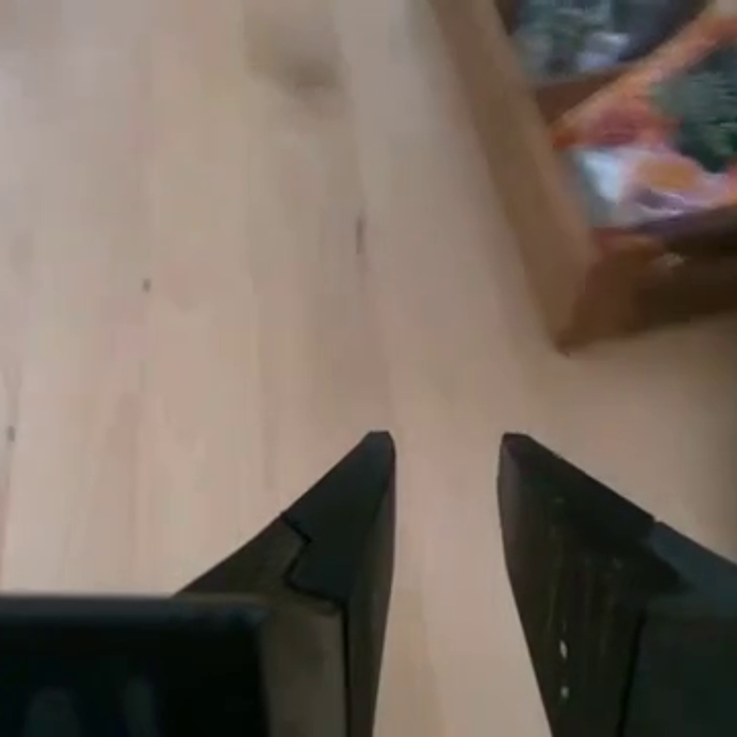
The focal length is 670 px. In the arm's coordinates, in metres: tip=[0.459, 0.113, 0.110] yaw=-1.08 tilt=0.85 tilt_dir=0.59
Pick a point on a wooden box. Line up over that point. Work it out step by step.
Wooden box: pixel (697, 265)
Going straight down, the gripper lands at: (457, 596)
Error right in the picture ≈ 0.081 m
Error up in the picture ≈ 0.095 m
Picture right, in the arm's axes = (cos(yaw), sin(yaw)) = (cos(-1.08), sin(-1.08)) = (0.471, -0.882)
Picture up, in the arm's axes = (-sin(yaw), cos(yaw)) = (0.882, 0.471)
Move = error right · picture right + error up · picture up = 0.081 · (0.471, -0.882) + 0.095 · (0.882, 0.471) = (0.122, -0.027) m
Target = tip + move = (0.459, 0.113) + (0.122, -0.027) = (0.581, 0.086) m
Length of the move = √(0.122² + (-0.027)²) = 0.125 m
Lined up already (within 0.02 m)? 0.125 ≥ 0.02, so no
